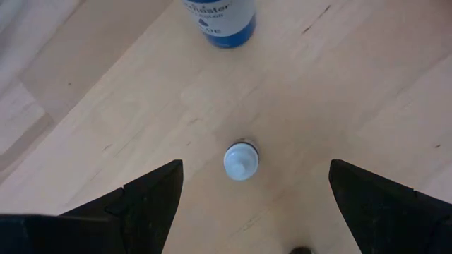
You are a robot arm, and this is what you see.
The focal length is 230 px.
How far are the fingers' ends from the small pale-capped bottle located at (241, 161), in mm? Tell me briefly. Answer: The small pale-capped bottle located at (241, 161) is located 5 millimetres from the end effector's fingertips.
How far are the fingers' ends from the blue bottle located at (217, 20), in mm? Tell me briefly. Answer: The blue bottle located at (217, 20) is located 71 millimetres from the end effector's fingertips.
